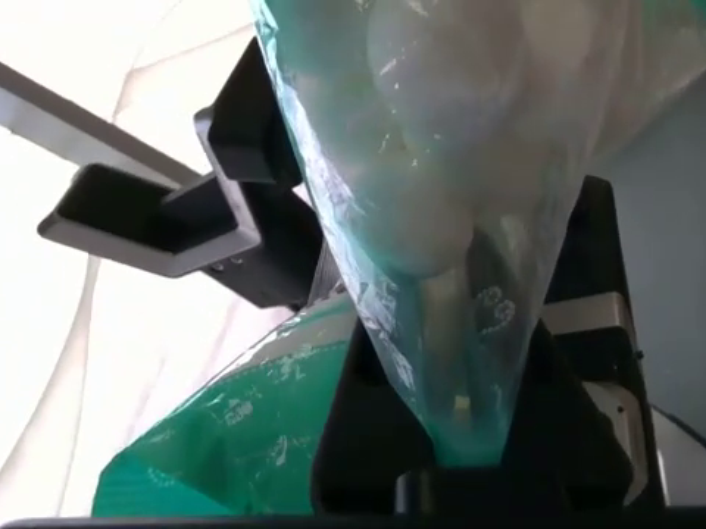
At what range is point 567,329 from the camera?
60.0 centimetres

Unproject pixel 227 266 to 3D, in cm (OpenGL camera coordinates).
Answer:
(-7.6, -0.1, -30.2)

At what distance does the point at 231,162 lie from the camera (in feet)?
0.604

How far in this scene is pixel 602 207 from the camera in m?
0.649

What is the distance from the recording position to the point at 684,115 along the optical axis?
1.457 m

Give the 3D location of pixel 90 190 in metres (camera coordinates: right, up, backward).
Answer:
(-0.155, 0.044, -0.299)

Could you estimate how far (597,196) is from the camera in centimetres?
64.8

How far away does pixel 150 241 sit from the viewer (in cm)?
29.8

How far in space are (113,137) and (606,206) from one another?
3.658ft

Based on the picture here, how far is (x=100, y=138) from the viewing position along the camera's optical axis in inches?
47.81

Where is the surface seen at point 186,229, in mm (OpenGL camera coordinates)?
(-100, 21, -301)

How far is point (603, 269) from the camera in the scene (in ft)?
2.023

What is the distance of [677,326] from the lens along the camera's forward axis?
116.0cm
